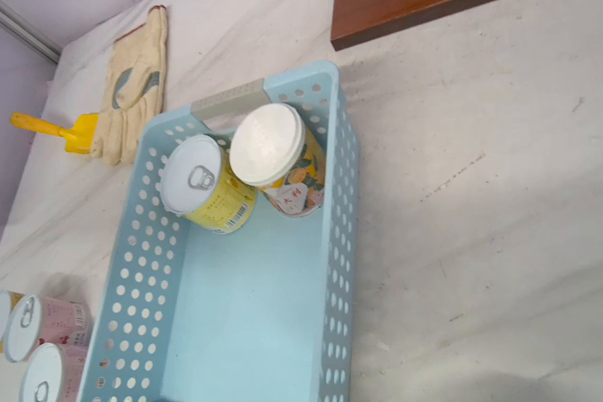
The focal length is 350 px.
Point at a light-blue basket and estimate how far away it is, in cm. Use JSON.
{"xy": [219, 367], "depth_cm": 32.7}
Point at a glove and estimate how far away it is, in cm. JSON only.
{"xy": [135, 83], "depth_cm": 52.3}
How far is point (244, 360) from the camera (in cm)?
31.5
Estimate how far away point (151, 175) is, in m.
0.36
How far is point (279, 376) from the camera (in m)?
0.29
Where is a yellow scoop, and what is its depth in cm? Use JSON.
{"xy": [79, 135], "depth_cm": 58.5}
